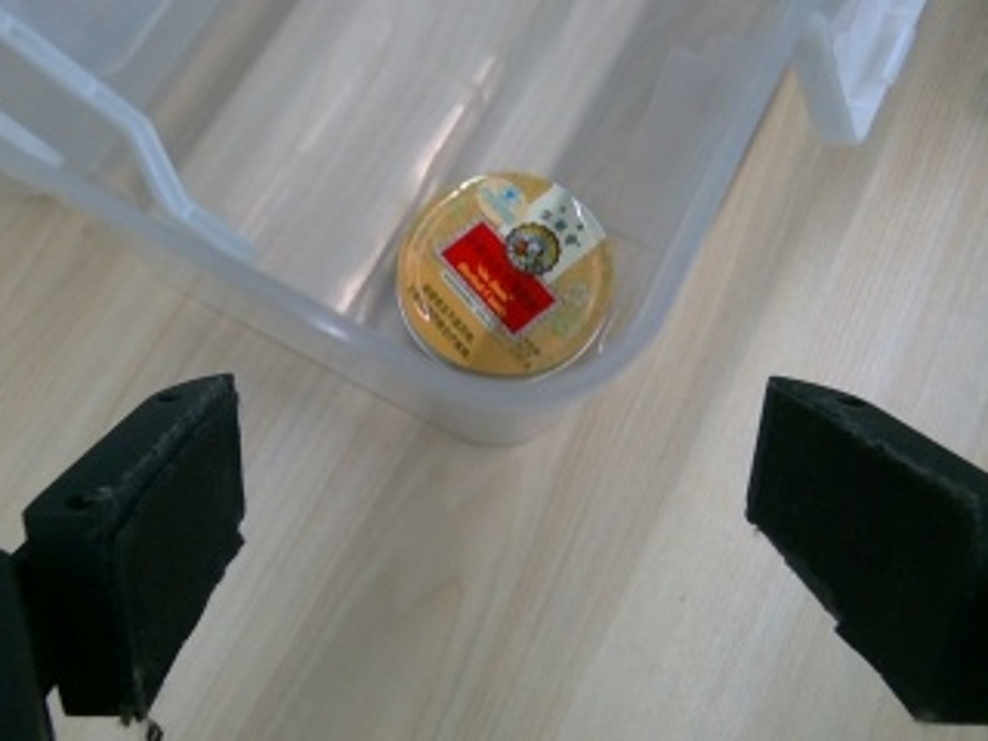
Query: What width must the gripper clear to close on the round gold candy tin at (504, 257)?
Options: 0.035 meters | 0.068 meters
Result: 0.068 meters
